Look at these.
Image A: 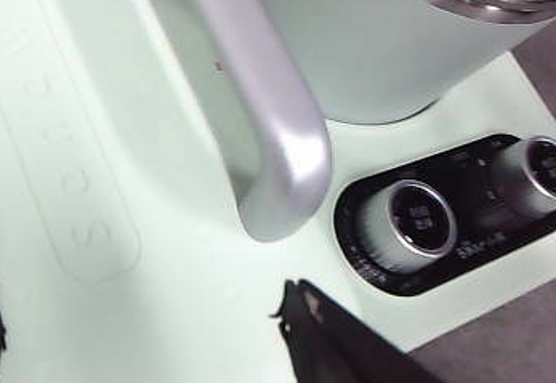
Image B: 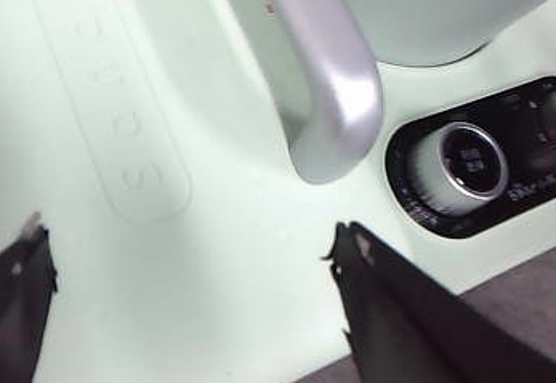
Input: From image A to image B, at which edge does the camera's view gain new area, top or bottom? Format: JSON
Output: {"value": "bottom"}
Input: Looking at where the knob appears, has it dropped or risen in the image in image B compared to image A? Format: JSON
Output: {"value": "risen"}
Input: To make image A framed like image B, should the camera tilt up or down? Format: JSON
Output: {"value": "down"}
